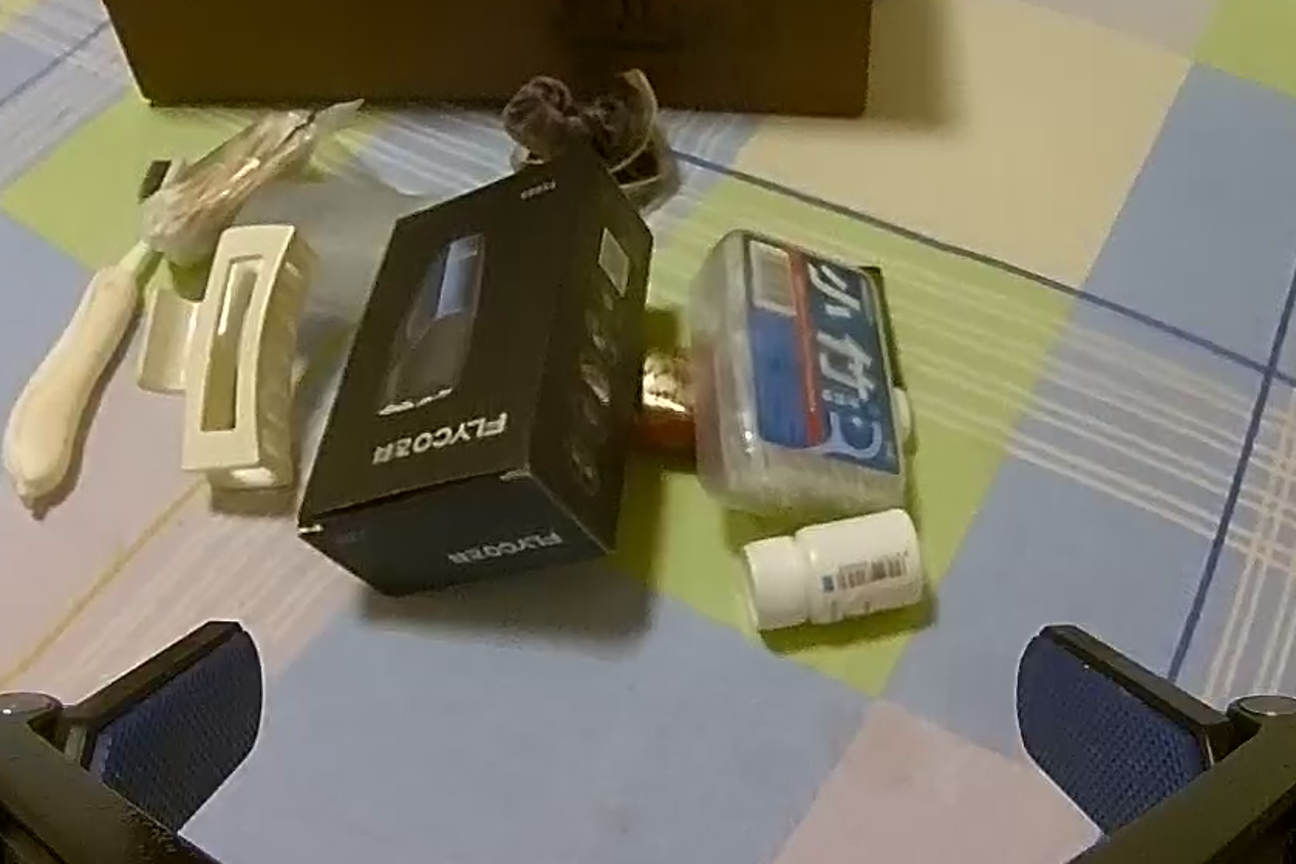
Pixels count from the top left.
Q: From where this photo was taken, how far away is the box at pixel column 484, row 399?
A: 302 millimeters or so.
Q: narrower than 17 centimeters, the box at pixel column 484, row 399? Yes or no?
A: Yes.
